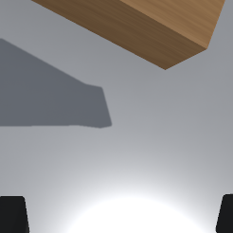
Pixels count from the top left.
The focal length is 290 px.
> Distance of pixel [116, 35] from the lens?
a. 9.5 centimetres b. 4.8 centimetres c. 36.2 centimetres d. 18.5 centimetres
d
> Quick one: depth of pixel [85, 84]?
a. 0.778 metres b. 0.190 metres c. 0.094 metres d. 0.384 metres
b
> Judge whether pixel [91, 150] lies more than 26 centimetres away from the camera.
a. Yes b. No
b
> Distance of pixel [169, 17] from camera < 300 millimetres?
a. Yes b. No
a
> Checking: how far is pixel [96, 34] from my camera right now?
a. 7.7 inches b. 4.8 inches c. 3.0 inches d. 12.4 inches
a
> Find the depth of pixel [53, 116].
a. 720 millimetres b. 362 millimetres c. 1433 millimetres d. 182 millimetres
d
